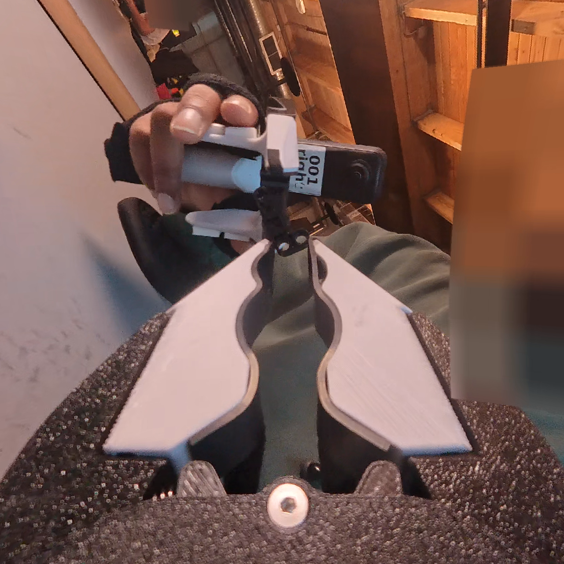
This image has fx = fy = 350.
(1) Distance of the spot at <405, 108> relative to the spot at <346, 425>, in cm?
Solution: About 494.1 centimetres.
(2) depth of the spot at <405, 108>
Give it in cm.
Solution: It's about 426.0 centimetres away.
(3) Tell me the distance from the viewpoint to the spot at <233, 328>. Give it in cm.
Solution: Estimated at 9.1 centimetres.
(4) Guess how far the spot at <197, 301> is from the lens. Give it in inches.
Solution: Estimated at 4.0 inches.
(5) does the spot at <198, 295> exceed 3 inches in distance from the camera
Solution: yep
